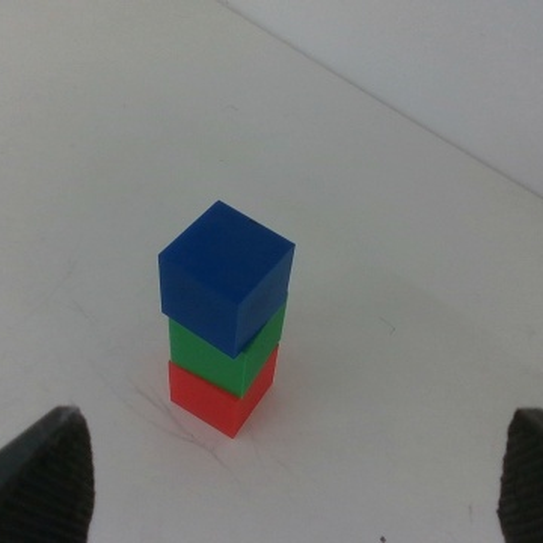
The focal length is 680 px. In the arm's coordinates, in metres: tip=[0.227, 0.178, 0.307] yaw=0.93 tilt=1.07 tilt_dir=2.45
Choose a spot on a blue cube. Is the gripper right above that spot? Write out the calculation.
Blue cube: pixel (223, 275)
Going straight down, the gripper lands: below the picture
Error right in the picture ~ -0.014 m
Error up in the picture ~ 0.166 m
Picture right, in the arm's axes = (cos(yaw), sin(yaw)) = (cos(0.93), sin(0.93)) = (0.598, 0.802)
Picture up, in the arm's axes = (-sin(yaw), cos(yaw)) = (-0.802, 0.598)
Move = error right * picture right + error up * picture up = -0.014 * (0.598, 0.802) + 0.166 * (-0.802, 0.598) = (-0.142, 0.088) m
Target = tip + move = (0.227, 0.178) + (-0.142, 0.088) = (0.085, 0.266) m
Length of the move = sqrt((-0.142)**2 + 0.088**2) = 0.167 m
Lined up (within 0.02 m)? 0.167 >= 0.02, so no
